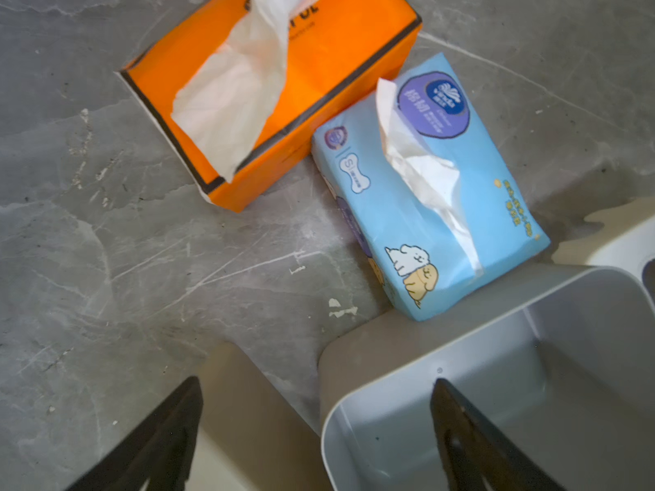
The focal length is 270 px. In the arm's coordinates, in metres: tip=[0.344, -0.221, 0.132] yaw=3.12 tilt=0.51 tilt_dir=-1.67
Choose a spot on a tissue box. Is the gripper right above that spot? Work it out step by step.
Tissue box: at (351, 38)
Spot straight below the gripper: (304, 312)
Error right in the picture: about 0.024 m
Error up in the picture: about 0.155 m
Picture right, in the arm's axes = (cos(yaw), sin(yaw)) = (cos(3.12), sin(3.12)) = (-1.000, 0.022)
Picture up, in the arm's axes = (-sin(yaw), cos(yaw)) = (-0.022, -1.000)
Move = error right * picture right + error up * picture up = 0.024 * (-1.000, 0.022) + 0.155 * (-0.022, -1.000) = (-0.027, -0.154) m
New position = tip + move = (0.344, -0.221) + (-0.027, -0.154) = (0.317, -0.375) m
Length of the move = sqrt((-0.027)^2 + (-0.154)^2) = 0.156 m
Lined up (within 0.02 m)? 0.156 >= 0.02, so no
